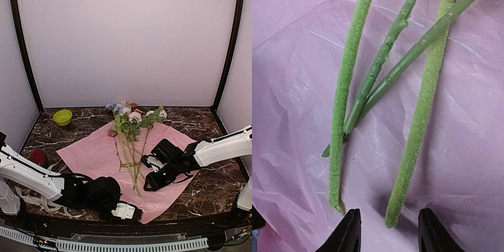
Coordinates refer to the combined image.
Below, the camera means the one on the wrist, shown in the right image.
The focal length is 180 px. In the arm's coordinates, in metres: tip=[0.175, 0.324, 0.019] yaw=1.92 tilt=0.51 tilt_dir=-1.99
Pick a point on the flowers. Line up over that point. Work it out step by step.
Flowers: at (419, 119)
Spot straight below the gripper: (390, 216)
Error right in the picture: about 0.014 m
Error up in the picture: about 0.056 m
Picture right, in the arm's axes = (cos(yaw), sin(yaw)) = (cos(1.92), sin(1.92)) = (-0.342, 0.940)
Picture up, in the arm's axes = (-sin(yaw), cos(yaw)) = (-0.940, -0.342)
Move = error right * picture right + error up * picture up = 0.014 * (-0.342, 0.940) + 0.056 * (-0.940, -0.342) = (-0.057, -0.006) m
New position = tip + move = (0.175, 0.324) + (-0.057, -0.006) = (0.118, 0.318) m
Distance to move = sqrt((-0.057)^2 + (-0.006)^2) = 0.057 m
Already lined up (within 0.02 m)? 0.057 >= 0.02, so no
